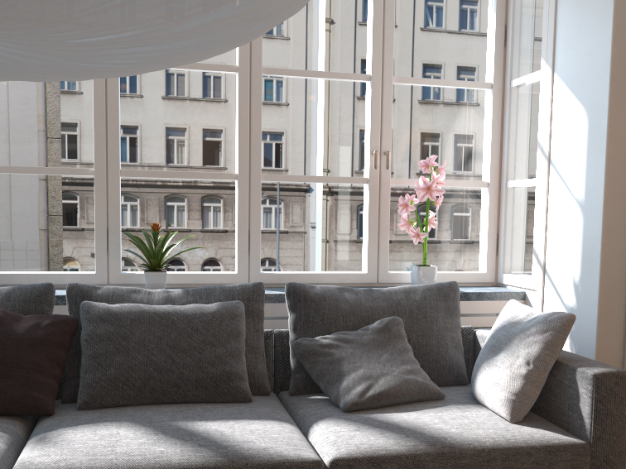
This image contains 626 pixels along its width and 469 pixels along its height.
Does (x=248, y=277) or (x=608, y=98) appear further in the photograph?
(x=248, y=277)

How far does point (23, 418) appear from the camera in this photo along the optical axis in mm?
2700

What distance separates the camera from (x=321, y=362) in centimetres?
294

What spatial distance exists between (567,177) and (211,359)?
1.83 meters

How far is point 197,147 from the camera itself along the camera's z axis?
189 feet

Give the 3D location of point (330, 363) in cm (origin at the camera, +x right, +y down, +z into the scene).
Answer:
(7, 52, 293)

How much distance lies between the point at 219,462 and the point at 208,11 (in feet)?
4.89

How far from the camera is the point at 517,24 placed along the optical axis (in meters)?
16.7

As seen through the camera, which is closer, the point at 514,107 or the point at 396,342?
the point at 396,342

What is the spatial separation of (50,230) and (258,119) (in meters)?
56.3

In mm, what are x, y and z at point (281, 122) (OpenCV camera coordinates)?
(-2434, -8547, 57125)

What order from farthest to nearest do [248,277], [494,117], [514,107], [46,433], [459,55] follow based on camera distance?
1. [459,55]
2. [514,107]
3. [494,117]
4. [248,277]
5. [46,433]

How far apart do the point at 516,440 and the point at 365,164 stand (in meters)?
32.6

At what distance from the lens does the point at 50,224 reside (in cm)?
5649

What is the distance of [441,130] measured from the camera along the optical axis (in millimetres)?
52876

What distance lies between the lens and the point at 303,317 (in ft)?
10.4

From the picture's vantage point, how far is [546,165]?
3.56m

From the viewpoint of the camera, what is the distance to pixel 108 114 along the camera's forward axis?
358cm

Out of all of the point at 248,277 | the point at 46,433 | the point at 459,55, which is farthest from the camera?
the point at 459,55

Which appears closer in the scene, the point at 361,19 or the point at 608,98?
the point at 608,98

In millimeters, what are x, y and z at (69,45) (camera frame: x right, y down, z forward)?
(-401, -310, 1246)

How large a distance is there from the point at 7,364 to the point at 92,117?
57994 millimetres

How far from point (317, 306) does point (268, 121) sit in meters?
54.9
